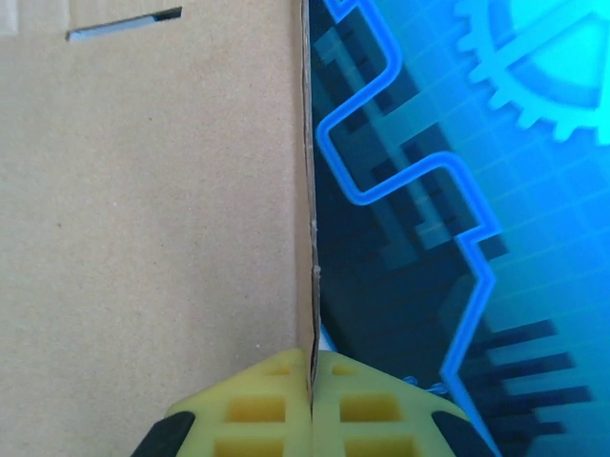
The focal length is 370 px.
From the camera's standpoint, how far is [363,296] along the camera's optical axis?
0.55 metres

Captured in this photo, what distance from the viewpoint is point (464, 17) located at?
39.6 centimetres

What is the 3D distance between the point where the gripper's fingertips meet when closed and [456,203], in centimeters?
40.5

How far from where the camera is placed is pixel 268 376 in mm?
77

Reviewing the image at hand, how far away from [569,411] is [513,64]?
405 millimetres

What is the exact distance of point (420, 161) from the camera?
0.46 meters

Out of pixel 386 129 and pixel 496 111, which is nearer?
pixel 496 111

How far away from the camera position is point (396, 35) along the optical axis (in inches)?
17.12

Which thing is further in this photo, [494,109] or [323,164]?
[323,164]

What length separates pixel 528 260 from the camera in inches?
16.65

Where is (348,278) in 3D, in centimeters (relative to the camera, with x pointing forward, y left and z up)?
(55.6, -6.2, -6.9)

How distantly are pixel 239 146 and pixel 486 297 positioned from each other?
0.41 meters

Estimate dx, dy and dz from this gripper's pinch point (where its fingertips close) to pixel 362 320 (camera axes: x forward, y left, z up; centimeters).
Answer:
(46.9, -8.3, -9.8)

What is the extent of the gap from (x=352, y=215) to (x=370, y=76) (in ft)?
0.60

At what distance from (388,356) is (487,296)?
6.90 inches

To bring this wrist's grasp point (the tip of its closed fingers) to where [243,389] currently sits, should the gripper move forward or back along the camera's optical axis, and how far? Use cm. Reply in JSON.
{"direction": "back", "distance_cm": 2.1}

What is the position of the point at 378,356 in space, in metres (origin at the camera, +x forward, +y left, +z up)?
(0.563, -0.110, -0.188)

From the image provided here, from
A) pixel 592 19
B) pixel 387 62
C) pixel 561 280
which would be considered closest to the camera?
pixel 592 19

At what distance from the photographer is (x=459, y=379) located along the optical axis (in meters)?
0.50

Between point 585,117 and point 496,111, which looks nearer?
point 585,117

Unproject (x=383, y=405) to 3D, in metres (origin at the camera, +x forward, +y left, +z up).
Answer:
(0.071, -0.015, -0.033)

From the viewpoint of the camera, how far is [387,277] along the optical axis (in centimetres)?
52.1

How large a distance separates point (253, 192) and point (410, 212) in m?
0.37

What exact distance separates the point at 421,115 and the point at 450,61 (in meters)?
0.06

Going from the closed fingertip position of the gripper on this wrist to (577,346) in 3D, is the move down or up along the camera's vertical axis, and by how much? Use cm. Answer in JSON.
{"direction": "down", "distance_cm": 9.5}

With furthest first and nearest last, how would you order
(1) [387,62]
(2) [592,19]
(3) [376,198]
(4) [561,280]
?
(3) [376,198] → (1) [387,62] → (4) [561,280] → (2) [592,19]

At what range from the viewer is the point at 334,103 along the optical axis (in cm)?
49.6
